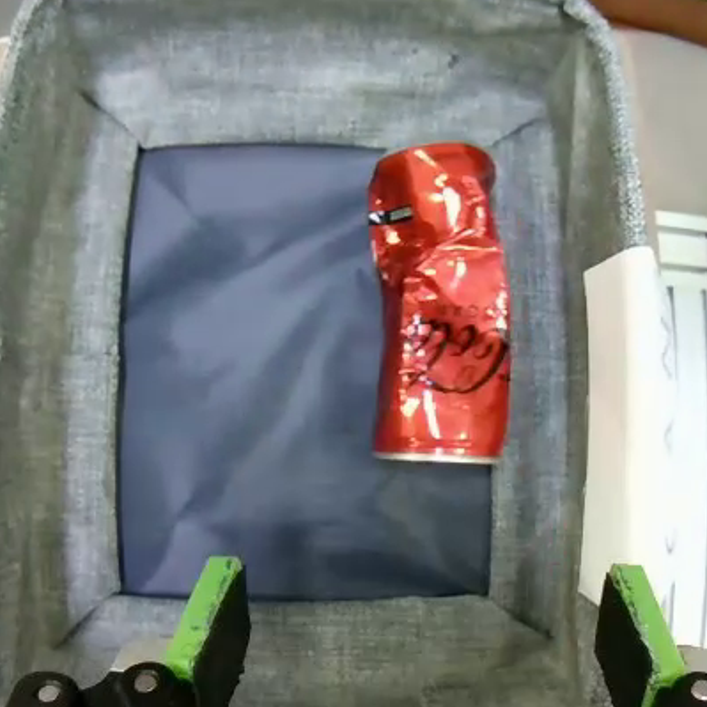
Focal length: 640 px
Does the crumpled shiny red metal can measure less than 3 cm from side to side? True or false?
false
